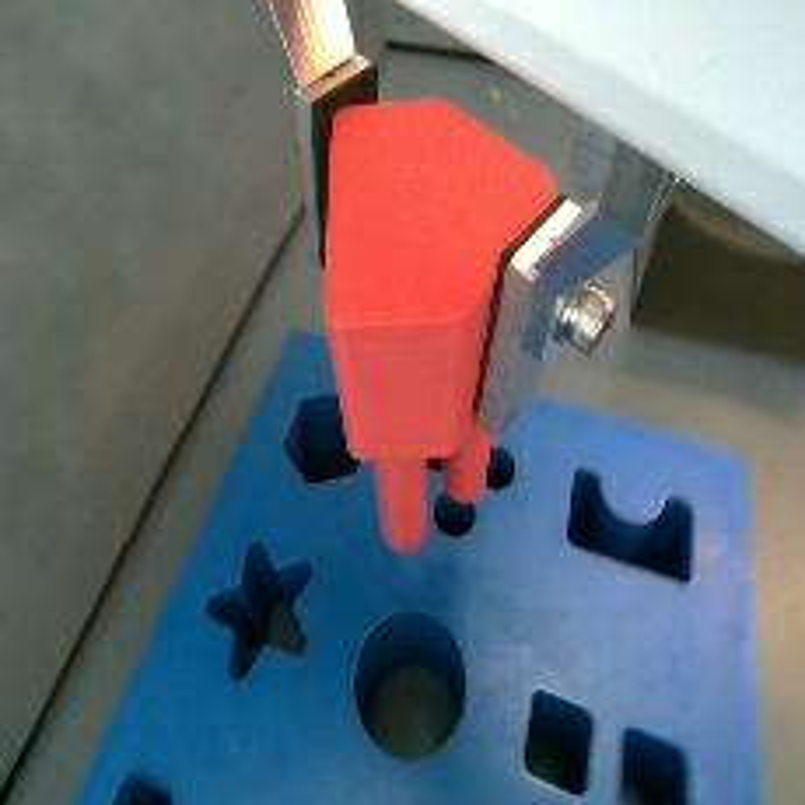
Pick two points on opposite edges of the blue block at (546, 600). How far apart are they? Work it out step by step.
Actual span ≈ 23.6 cm
Opposite edges: (169, 600), (750, 600)
Span in the image = 750 - 169 = 581 px
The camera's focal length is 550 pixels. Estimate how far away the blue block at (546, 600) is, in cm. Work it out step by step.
Depth = focal length × actual span / span in the image = 550 × 23.6 / 581 = 22.3 cm
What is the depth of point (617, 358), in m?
0.339
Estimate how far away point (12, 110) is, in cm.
26.4
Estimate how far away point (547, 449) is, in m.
0.254
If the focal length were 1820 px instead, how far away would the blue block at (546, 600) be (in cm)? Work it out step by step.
Depth = focal length × actual span / span in the image = 1820 × 23.6 / 581 = 73.9 cm
